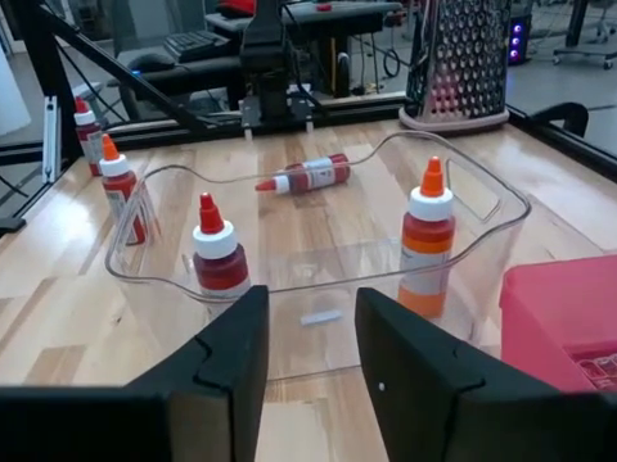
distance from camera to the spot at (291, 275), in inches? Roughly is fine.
Around 15 inches
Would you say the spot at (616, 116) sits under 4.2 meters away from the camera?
Yes
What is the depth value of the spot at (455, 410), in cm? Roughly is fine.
Around 6 centimeters
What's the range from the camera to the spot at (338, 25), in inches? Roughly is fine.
Around 44 inches
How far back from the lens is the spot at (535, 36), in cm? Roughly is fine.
Around 508 centimeters
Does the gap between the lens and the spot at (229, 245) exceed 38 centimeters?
No
